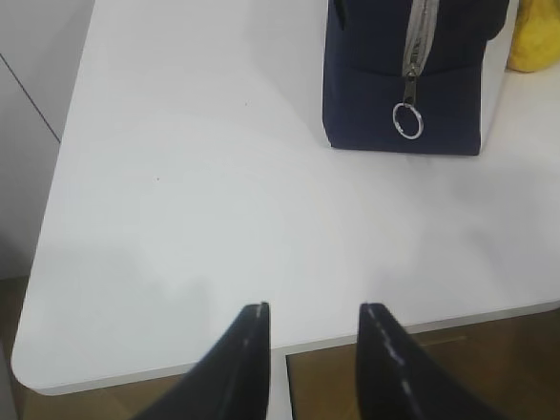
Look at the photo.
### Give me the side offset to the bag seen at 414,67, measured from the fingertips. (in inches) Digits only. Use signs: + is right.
3.0

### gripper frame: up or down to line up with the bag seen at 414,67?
up

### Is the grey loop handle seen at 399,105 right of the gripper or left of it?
right

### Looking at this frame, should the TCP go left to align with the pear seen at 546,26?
No.

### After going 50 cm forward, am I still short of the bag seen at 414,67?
No.

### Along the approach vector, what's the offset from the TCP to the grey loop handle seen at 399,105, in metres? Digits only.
0.288

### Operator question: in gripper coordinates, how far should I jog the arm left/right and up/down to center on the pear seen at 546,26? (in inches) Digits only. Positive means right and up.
8.6, 3.2

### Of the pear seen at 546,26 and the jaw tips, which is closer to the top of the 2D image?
The pear seen at 546,26.

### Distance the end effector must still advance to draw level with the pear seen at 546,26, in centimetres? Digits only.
37.5

